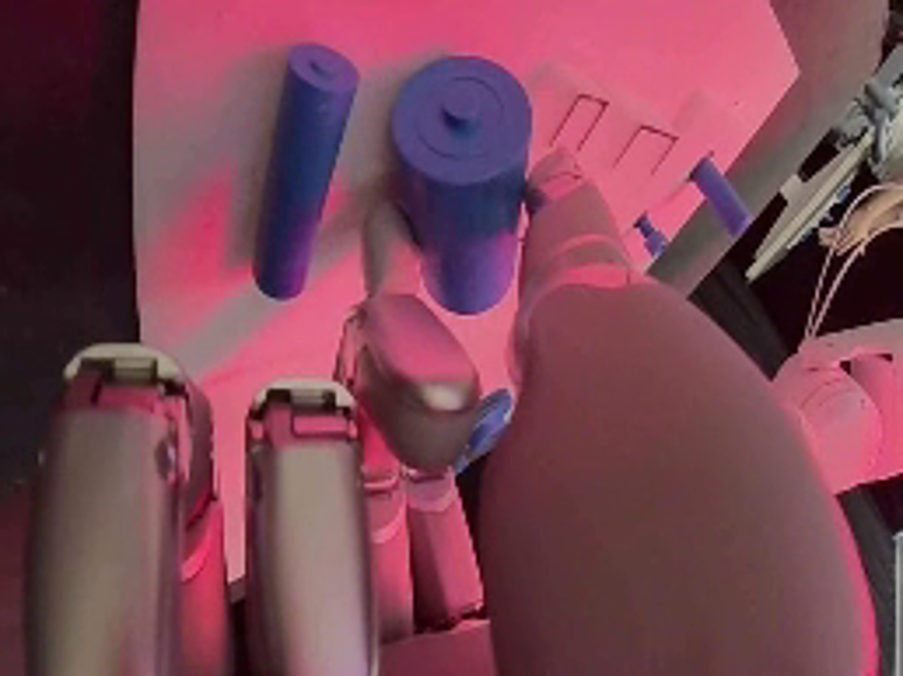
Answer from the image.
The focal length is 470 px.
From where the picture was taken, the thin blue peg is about 3 inches away.
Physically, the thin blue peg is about 2 inches in length.
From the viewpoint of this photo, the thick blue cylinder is 4 inches away.
